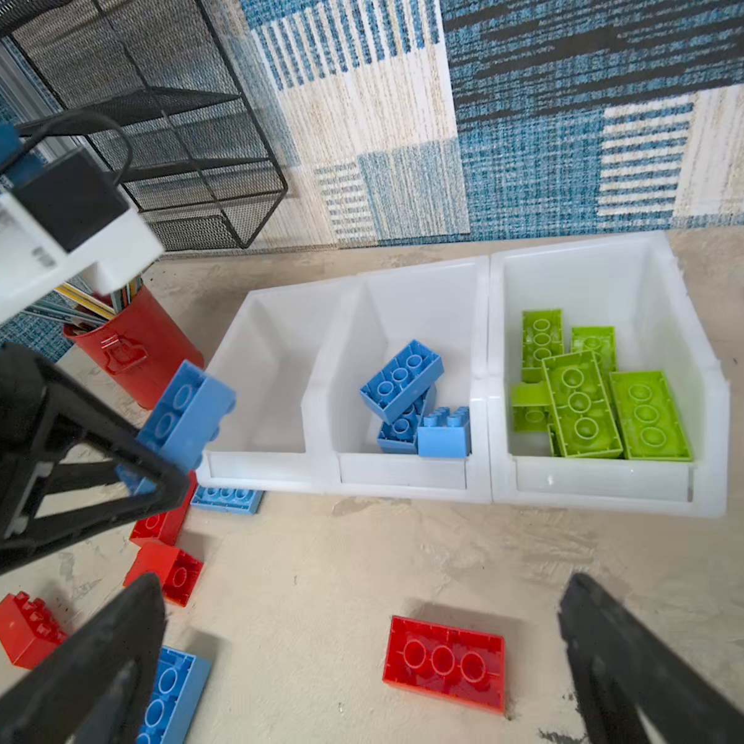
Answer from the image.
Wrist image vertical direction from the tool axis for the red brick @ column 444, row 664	Down
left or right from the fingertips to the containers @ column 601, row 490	Right
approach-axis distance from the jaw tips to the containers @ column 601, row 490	12 centimetres
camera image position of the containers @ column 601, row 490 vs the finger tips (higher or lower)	Higher
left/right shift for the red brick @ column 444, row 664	Right 5 centimetres
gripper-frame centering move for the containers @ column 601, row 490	Right 14 centimetres / down 8 centimetres
